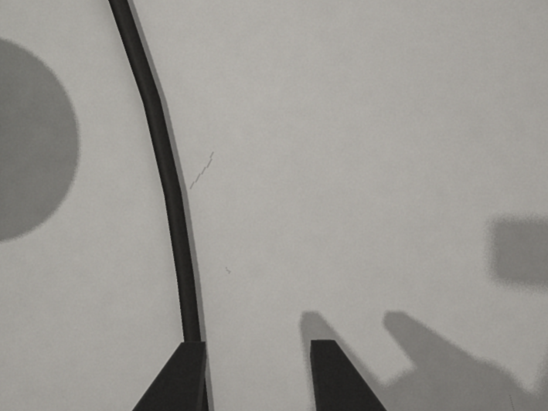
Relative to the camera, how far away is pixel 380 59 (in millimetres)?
189

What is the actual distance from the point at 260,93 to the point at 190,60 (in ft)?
0.100

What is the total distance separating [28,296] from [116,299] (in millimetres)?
37

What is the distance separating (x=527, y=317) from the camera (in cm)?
19.5

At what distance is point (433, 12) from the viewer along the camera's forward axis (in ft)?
0.612

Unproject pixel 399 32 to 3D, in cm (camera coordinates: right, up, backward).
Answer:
(4.8, 6.6, -18.8)

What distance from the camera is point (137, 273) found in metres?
0.202

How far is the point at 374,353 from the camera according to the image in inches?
7.87

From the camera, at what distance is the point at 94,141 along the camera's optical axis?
0.198 metres

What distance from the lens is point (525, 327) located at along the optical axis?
0.642ft

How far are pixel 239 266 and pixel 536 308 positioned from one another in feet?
0.391

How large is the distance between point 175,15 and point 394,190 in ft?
0.358

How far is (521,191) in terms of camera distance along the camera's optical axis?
0.626 ft

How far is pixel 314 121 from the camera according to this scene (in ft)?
0.632

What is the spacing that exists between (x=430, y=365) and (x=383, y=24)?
136mm

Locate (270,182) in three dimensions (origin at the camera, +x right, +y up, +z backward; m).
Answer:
(-0.001, 0.009, -0.196)

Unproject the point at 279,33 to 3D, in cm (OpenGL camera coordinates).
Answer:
(0.2, 6.6, -19.0)

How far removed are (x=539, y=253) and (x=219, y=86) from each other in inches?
5.56
